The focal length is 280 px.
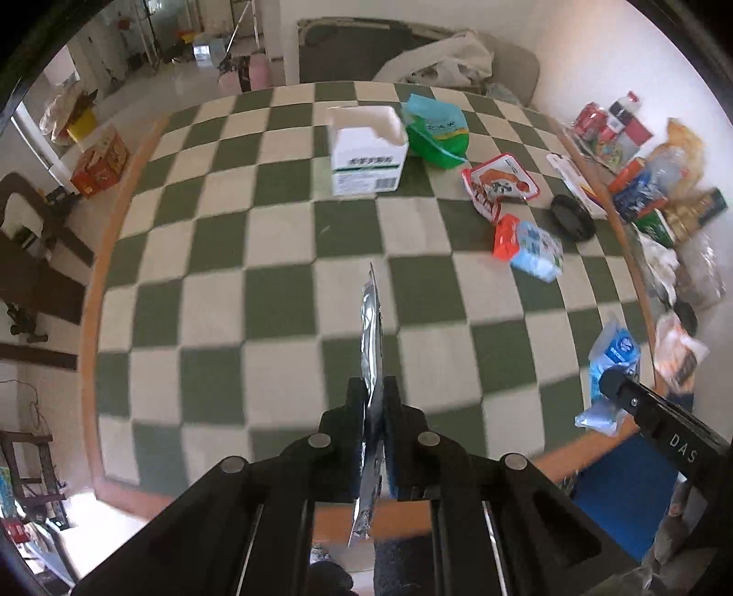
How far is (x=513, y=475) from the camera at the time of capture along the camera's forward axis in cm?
6.5

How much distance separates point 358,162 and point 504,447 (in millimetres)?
369

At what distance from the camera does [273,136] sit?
369 mm

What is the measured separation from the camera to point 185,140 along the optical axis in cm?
36.2

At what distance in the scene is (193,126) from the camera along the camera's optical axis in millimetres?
376

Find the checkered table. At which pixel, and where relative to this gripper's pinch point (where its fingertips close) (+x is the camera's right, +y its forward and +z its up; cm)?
(219,257), offset (-18.5, 16.8, 10.2)

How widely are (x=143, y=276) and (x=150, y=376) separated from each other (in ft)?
0.45

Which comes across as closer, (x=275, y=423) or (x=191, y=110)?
(x=275, y=423)

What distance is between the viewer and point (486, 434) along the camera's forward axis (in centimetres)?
26.7

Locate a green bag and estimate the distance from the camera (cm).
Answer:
(436,131), 34.4 cm

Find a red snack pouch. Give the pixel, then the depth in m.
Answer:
(498, 185), 0.374 m

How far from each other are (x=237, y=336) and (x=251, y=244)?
4.44 inches

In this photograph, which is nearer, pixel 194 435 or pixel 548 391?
pixel 194 435

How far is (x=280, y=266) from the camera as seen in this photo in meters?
0.30

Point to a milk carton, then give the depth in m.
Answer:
(532, 245), 0.312 m

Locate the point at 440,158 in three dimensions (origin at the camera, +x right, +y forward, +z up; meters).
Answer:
(0.095, 0.350, 0.221)

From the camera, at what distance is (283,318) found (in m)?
0.28

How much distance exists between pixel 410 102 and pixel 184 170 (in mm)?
394

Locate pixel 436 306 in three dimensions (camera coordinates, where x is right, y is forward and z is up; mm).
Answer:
(70, 305, 7)

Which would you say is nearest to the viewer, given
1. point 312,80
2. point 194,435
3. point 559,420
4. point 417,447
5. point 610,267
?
point 417,447

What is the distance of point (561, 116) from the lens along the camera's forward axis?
64.8 cm

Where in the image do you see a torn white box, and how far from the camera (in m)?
(367, 153), 0.292 m

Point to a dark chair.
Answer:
[29, 261]
